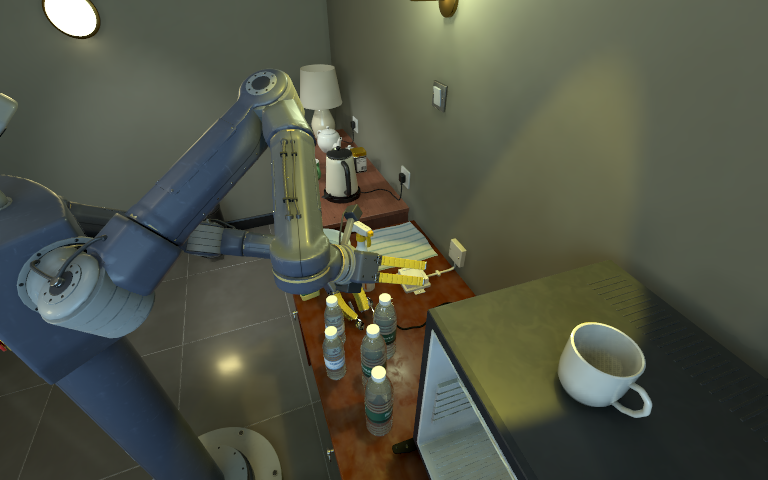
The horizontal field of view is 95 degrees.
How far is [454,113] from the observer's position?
115.0 cm

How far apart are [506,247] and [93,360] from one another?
1.05 m

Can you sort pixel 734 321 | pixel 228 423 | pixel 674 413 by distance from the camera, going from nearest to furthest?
1. pixel 674 413
2. pixel 734 321
3. pixel 228 423

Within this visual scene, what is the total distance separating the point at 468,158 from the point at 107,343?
1042 mm

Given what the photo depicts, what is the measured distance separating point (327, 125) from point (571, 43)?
172.1 cm

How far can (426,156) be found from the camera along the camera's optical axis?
1404mm

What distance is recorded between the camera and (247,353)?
1.95 metres

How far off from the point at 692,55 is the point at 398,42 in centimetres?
109.8

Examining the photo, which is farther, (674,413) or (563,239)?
(563,239)

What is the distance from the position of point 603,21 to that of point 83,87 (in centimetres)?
255.0

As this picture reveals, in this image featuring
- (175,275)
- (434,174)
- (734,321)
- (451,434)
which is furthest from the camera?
(175,275)

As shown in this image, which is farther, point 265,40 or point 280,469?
point 265,40

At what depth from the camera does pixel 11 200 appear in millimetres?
603

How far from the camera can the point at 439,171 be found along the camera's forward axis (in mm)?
1332

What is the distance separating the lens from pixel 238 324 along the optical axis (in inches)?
83.10

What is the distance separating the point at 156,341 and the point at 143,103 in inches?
56.13

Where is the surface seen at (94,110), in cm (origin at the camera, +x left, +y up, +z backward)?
(170.6, 76.3, -208.3)

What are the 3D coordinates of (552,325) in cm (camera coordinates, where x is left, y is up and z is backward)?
(-26.3, -13.3, -55.1)

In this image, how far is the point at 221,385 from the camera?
180.2cm

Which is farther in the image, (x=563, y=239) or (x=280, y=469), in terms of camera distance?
(x=280, y=469)

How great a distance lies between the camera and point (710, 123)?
1.719ft

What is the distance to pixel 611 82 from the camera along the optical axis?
648mm

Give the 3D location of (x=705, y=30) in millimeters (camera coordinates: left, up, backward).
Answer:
(-460, 299, -505)
